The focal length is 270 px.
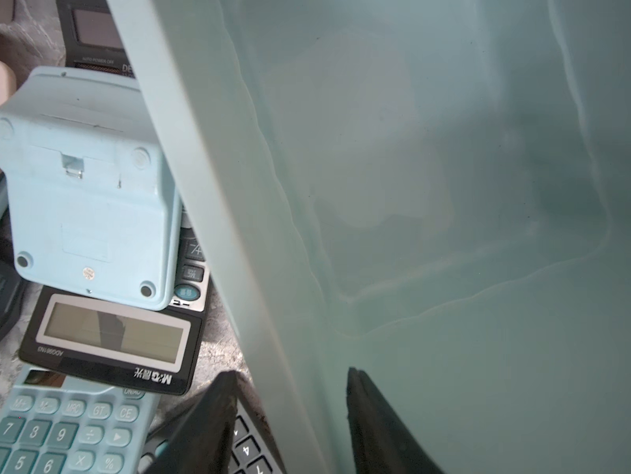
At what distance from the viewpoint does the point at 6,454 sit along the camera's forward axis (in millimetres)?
172

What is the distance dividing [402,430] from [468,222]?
18.4cm

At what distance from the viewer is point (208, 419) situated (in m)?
0.068

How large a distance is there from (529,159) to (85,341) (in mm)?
357

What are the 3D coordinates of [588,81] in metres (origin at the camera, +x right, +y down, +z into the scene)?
(0.181, -0.096, 0.192)

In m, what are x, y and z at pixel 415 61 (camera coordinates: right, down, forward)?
(0.070, -0.116, 0.193)

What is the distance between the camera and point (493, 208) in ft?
0.703

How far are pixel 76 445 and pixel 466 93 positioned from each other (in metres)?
0.371

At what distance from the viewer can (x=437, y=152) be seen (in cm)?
20.5

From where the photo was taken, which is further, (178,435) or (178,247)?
(178,247)

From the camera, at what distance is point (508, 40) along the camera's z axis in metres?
0.195

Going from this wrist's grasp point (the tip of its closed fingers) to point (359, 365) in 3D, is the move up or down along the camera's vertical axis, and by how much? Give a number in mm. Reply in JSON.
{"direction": "down", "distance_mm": 34}

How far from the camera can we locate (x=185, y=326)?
0.640ft

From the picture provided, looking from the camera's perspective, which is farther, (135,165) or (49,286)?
(49,286)

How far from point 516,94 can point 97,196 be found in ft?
0.974

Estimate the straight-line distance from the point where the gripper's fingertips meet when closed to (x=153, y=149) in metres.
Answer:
0.140

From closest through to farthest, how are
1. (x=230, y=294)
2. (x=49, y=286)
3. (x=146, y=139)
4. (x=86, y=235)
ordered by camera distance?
1. (x=230, y=294)
2. (x=146, y=139)
3. (x=86, y=235)
4. (x=49, y=286)

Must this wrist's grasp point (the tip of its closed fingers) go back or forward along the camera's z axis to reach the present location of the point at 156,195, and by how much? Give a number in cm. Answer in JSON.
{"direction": "forward", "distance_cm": 6.1}

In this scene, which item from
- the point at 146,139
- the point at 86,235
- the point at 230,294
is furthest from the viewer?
the point at 86,235

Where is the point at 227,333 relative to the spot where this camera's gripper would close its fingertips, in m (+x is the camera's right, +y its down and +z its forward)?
(-0.069, 0.027, 0.126)

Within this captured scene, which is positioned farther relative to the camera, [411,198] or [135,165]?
[411,198]

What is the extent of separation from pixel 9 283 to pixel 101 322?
3.94 inches

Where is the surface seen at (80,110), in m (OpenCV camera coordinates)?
(-0.145, -0.073, 0.150)

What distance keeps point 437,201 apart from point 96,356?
0.280 meters

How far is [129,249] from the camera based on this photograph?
0.170 m

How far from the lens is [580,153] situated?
20.6cm

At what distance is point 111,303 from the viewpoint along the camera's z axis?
19.3 centimetres
